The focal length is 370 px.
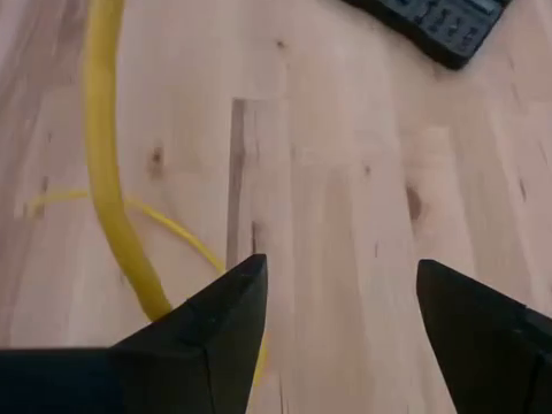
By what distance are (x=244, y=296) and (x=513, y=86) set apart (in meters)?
0.350

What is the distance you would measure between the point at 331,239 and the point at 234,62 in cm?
16.4

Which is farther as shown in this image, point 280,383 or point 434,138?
point 434,138

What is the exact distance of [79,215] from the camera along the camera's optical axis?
9.91 inches

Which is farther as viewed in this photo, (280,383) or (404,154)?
(404,154)

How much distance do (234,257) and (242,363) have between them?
0.168 meters

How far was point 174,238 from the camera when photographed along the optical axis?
25.0 cm

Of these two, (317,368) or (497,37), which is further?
(497,37)

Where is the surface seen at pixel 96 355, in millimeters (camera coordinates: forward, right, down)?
(37, -17, 14)

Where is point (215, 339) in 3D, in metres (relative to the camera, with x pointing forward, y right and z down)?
(0.063, -0.010, 0.022)

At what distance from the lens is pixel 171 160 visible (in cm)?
27.0

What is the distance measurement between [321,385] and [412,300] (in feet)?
0.266

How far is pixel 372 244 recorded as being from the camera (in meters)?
0.256

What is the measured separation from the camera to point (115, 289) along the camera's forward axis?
0.775 ft

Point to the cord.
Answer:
[113,219]

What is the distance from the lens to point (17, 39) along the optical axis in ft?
0.980

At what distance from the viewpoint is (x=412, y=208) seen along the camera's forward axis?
268 mm

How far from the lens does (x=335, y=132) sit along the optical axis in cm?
28.7
